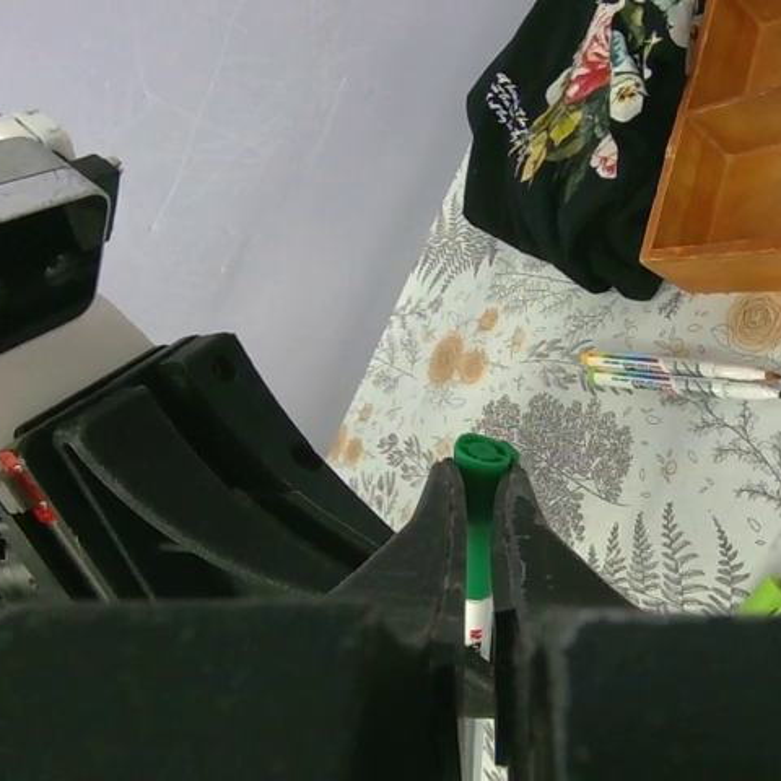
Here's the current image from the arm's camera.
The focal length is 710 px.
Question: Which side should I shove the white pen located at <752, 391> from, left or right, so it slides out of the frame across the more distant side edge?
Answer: Right

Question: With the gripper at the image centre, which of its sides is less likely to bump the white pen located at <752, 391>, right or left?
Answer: Left

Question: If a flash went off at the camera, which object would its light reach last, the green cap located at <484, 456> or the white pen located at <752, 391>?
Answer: The white pen

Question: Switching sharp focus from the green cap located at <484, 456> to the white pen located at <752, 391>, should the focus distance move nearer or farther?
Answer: Farther

